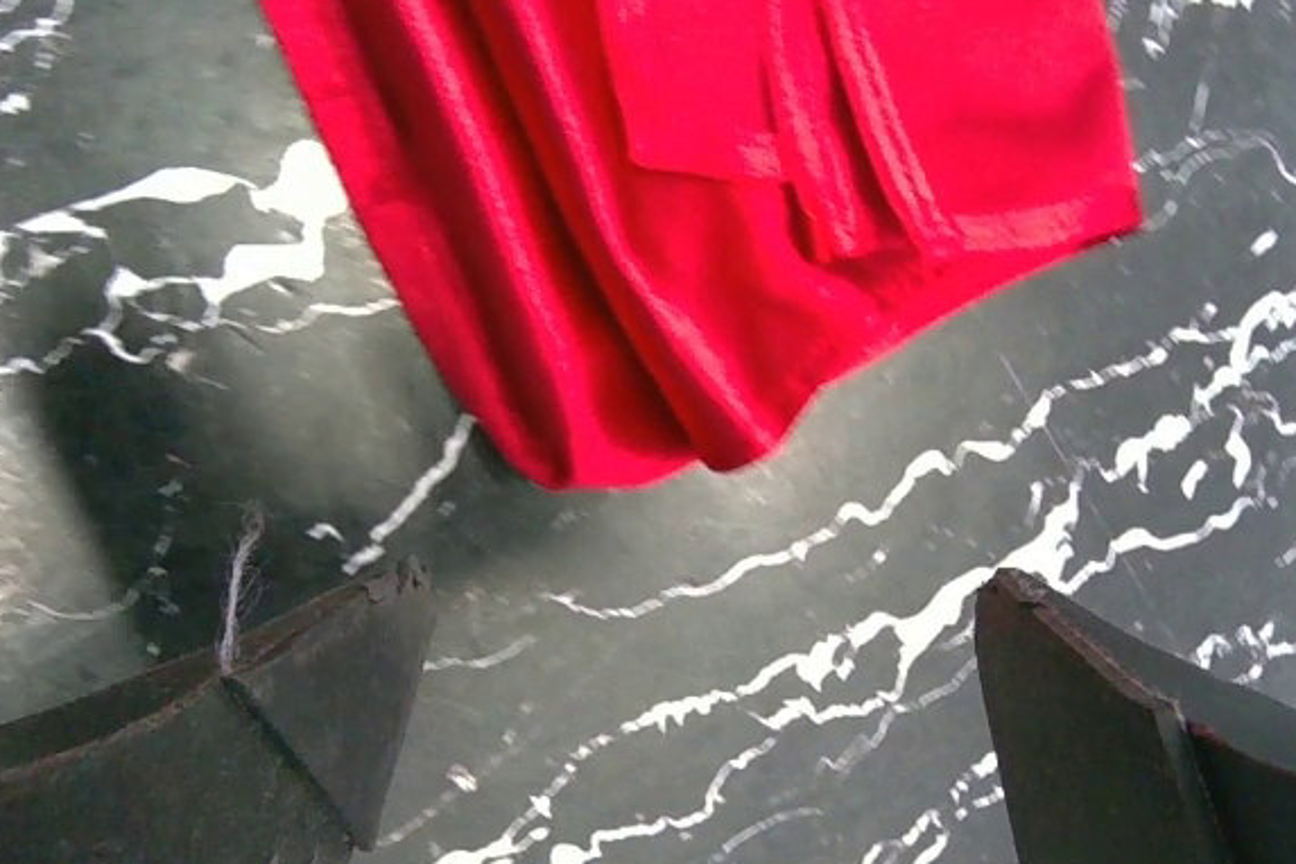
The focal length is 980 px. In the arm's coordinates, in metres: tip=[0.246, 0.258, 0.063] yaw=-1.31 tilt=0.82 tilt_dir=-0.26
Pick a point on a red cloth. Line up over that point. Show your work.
Red cloth: at (713, 139)
Where the gripper would land: (582, 520)
Offset right in the image ≈ 0.021 m
Offset up in the image ≈ 0.071 m
Image right, in the arm's axes = (cos(yaw), sin(yaw)) = (cos(-1.31), sin(-1.31)) = (0.258, -0.966)
Image up, in the arm's axes = (-sin(yaw), cos(yaw)) = (0.966, 0.258)
Move = offset right × image right + offset up × image up = 0.021 × (0.258, -0.966) + 0.071 × (0.966, 0.258) = (0.074, -0.002) m
Target = tip + move = (0.246, 0.258) + (0.074, -0.002) = (0.320, 0.256) m
Distance to move = √(0.074² + (-0.002)²) = 0.074 m
Lined up before moving (within 0.02 m)? 0.074 ≥ 0.02, so no
